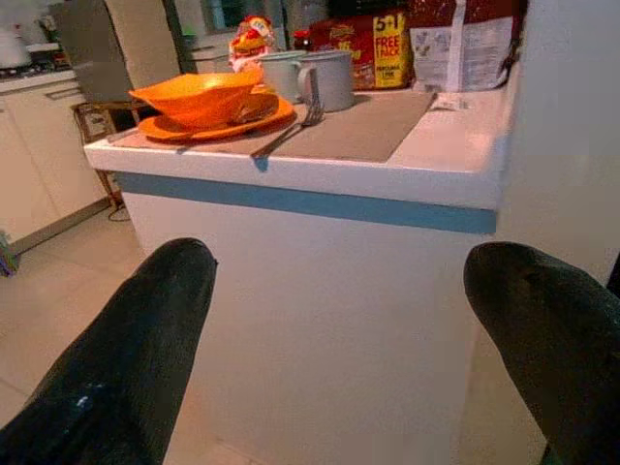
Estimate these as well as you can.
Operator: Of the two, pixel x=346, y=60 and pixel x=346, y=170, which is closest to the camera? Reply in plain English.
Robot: It's pixel x=346, y=170.
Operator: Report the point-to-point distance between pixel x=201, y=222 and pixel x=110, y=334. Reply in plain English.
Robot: About 498 millimetres.
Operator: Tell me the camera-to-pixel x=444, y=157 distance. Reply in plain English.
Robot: The depth is 370 millimetres.
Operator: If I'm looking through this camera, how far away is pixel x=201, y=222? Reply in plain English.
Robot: Estimated at 545 millimetres.
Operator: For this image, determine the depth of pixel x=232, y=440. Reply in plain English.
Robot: That's 923 millimetres.
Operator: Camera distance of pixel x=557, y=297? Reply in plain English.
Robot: Close to 71 millimetres.
